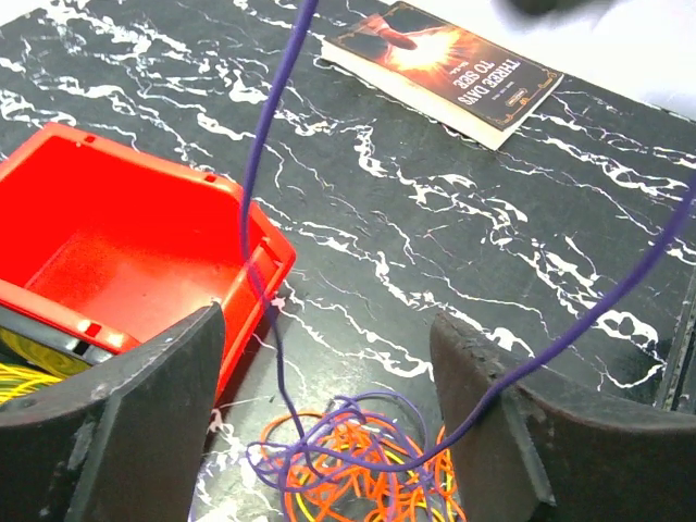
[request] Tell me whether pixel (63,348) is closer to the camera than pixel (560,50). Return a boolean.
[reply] true
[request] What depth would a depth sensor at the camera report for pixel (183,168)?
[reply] 11.4in
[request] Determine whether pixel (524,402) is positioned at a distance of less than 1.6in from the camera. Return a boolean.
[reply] false
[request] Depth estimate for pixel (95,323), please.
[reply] 8.8in
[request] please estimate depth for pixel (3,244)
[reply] 11.3in
